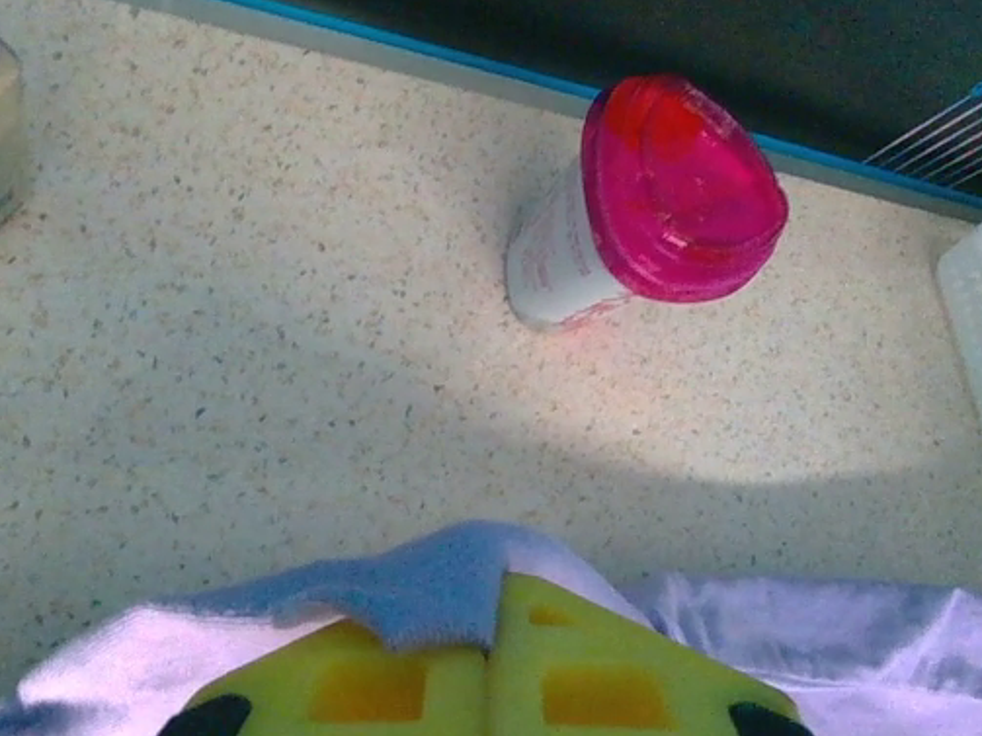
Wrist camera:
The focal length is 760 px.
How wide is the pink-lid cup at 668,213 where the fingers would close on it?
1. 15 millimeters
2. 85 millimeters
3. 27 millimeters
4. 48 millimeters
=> 2
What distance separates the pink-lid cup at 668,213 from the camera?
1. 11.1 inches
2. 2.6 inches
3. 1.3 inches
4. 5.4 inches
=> 1
